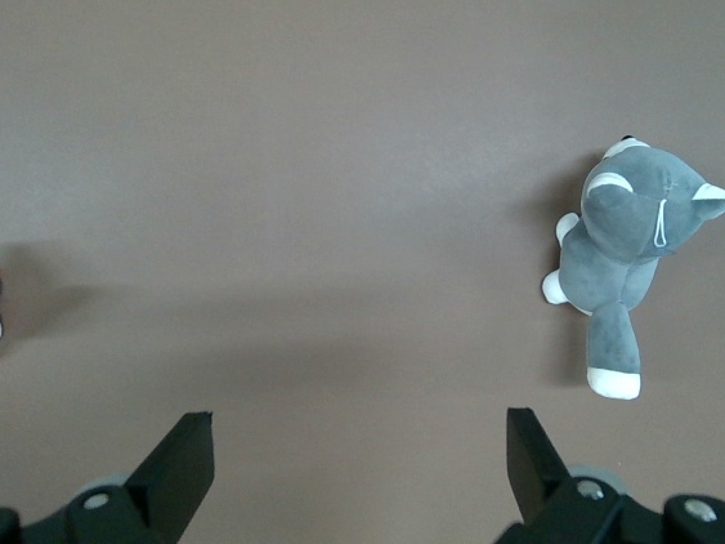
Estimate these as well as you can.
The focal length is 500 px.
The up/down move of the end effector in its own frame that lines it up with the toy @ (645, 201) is 5.7 cm up.
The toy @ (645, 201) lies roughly 40.0 cm from the fingertips.
